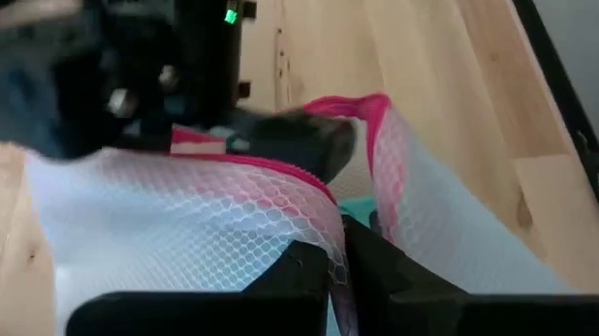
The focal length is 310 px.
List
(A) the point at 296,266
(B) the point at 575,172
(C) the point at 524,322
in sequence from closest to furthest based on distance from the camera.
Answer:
(C) the point at 524,322
(A) the point at 296,266
(B) the point at 575,172

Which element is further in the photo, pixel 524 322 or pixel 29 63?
pixel 29 63

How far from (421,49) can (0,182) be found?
369 millimetres

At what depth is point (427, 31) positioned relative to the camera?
0.288 meters

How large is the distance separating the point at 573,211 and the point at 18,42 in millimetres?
316

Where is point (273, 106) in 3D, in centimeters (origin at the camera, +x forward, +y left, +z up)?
(26.7, 2.2, 5.2)

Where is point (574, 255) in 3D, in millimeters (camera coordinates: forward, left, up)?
(213, -193, -61)

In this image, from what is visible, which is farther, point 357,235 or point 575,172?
point 575,172

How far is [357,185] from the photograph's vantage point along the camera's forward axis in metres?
0.238

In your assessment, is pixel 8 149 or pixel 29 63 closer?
pixel 29 63

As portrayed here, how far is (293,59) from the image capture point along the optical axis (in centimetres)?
28.0

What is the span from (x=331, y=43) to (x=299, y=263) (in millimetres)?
259

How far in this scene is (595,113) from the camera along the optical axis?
247 millimetres

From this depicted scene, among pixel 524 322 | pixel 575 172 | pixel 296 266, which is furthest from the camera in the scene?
pixel 575 172

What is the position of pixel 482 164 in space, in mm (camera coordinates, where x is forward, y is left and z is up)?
(240, -142, 3)

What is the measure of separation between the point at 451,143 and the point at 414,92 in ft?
0.176

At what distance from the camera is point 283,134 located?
124 millimetres

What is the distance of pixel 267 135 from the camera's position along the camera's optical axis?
0.125 metres

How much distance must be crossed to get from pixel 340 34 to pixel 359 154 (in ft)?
0.401

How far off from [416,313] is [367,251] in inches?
1.08

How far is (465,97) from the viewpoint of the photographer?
0.260 metres

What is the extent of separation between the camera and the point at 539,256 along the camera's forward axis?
0.215 metres

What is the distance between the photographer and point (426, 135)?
251mm
